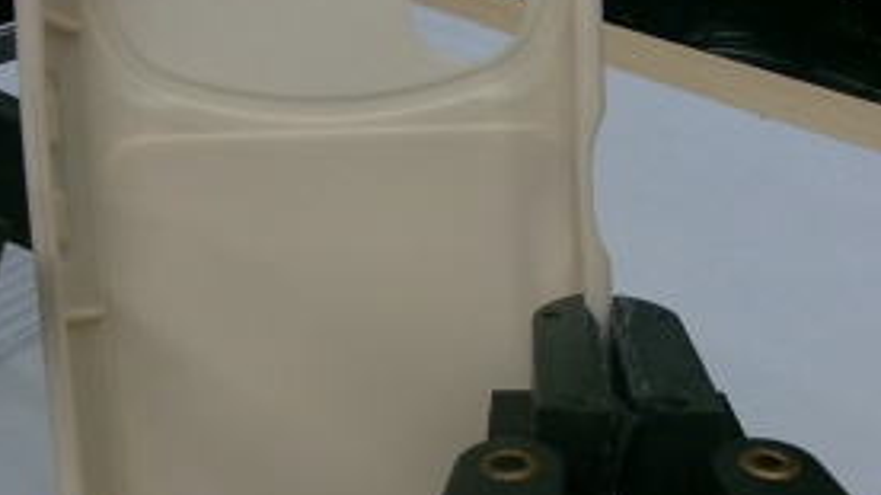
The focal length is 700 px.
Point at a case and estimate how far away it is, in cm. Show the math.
Pixel: (314, 228)
Endpoints: (42, 312), (607, 293)
Size in pixels = √((607 − 42)² + (312 − 293)²) = 565 px
Real size ≈ 7.6 cm
Depth = focal length × real size / size in pixels = 700 × 7.6 / 565 = 9.4 cm
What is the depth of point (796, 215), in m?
0.321
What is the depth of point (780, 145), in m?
0.364
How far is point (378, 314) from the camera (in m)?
0.098
